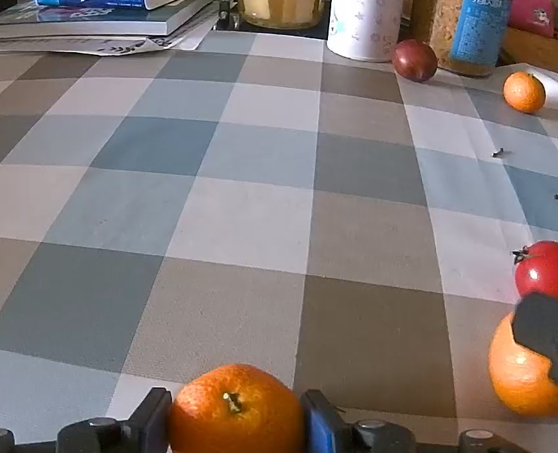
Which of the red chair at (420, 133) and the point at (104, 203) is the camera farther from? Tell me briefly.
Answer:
This photo doesn't show any red chair.
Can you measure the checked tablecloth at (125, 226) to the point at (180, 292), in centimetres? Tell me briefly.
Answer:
I get 5.3 centimetres.
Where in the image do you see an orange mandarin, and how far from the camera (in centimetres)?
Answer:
(235, 427), 12.2 centimetres
